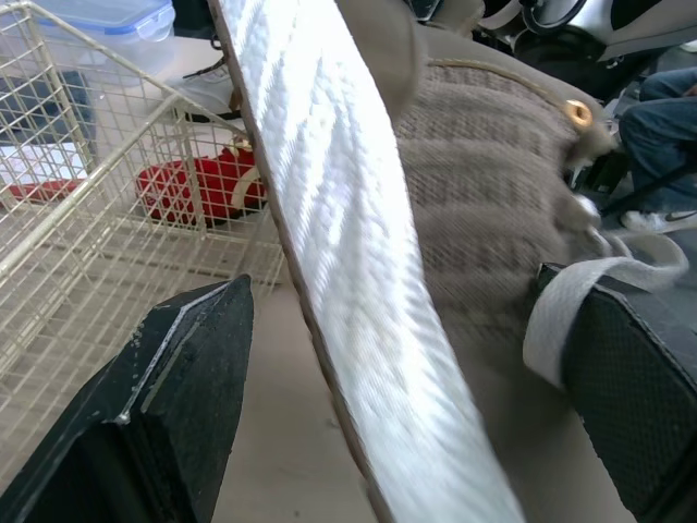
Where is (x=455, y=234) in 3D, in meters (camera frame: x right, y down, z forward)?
(0.026, -0.005, 0.109)

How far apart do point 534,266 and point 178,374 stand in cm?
8.3

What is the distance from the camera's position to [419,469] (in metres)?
0.074

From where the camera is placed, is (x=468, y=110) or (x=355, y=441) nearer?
(x=355, y=441)

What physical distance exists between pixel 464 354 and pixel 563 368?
0.070 feet

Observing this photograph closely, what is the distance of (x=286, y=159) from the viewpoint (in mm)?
103

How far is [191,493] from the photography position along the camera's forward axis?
0.209 feet

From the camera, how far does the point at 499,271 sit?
10.5 centimetres

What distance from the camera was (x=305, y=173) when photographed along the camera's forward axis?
101 mm

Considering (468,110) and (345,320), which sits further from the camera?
(468,110)

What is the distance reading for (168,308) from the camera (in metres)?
0.073

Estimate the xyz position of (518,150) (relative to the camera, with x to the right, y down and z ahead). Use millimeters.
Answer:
(46, -29, 120)

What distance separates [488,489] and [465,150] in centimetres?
8.3

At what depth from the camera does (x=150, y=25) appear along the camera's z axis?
21.36 inches

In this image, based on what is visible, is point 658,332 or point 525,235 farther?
point 525,235

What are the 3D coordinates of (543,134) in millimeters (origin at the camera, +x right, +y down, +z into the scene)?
(56, -35, 126)

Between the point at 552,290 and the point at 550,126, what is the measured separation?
65 mm

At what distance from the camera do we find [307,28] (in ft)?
0.385

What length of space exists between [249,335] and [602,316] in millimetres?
72

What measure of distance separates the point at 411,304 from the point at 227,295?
3.7 cm

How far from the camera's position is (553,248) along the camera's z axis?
107mm
